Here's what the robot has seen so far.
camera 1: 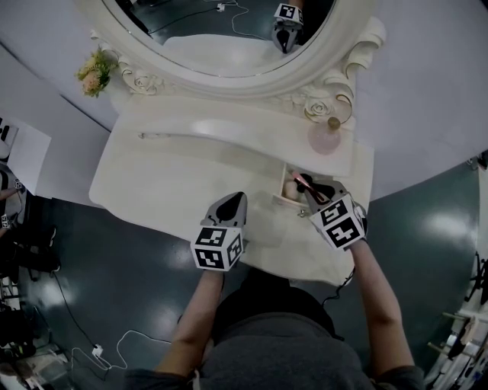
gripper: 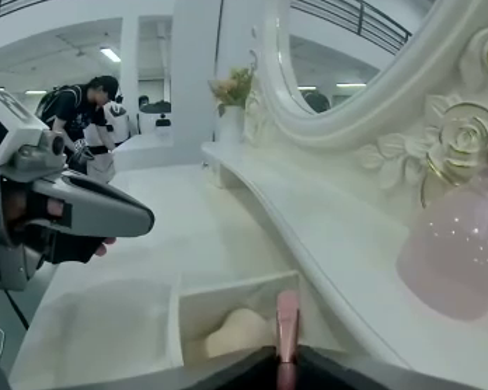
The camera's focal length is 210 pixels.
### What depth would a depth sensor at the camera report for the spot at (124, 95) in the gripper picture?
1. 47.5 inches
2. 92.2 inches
2

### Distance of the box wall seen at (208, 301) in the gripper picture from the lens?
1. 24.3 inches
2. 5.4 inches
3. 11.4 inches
2

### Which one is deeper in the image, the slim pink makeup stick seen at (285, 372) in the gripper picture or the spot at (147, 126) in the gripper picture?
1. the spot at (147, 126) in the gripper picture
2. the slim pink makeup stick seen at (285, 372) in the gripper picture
1

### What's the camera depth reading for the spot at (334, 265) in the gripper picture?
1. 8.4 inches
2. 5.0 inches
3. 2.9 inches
2

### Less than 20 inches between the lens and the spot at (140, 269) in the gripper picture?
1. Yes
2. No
1

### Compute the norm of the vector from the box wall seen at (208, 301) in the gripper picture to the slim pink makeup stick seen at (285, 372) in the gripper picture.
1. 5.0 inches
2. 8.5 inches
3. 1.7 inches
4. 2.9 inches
4

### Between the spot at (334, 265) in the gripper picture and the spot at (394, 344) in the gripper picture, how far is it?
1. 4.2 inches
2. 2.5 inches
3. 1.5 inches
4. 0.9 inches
2

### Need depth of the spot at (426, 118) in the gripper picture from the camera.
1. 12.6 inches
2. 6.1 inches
2

